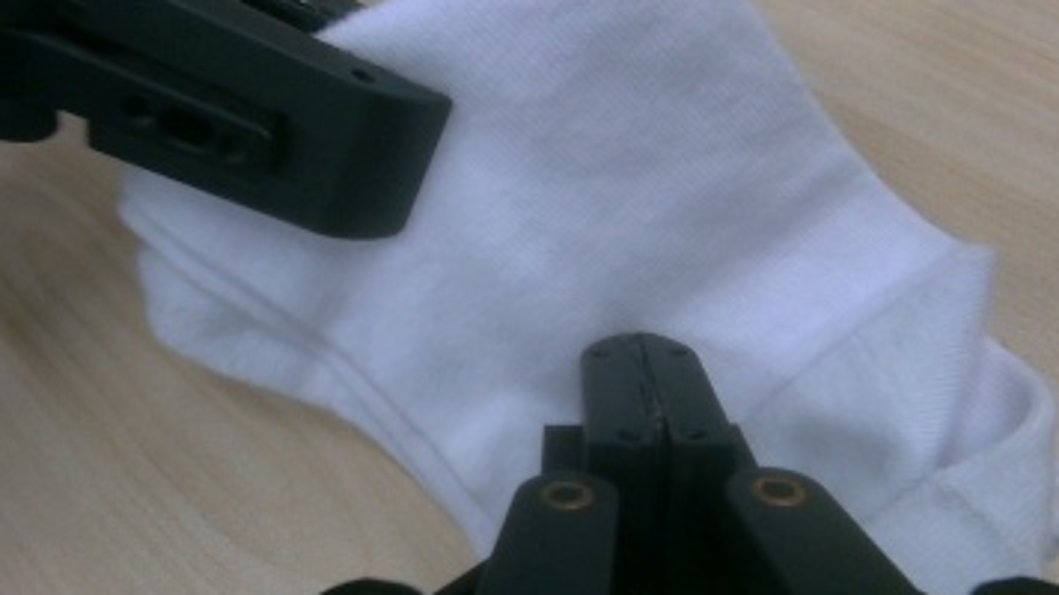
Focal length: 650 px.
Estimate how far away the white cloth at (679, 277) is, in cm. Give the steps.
True size ≈ 13.9 cm
Endpoints: (127, 218), (985, 311)
Apparent size = √((985 − 127)² + (311 − 218)²) = 863 px
Distance from the camera = focal length × true size / apparent size = 650 × 13.9 / 863 = 10.5 cm
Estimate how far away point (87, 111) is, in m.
0.072
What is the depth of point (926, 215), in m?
0.117
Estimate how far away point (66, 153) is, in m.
0.164
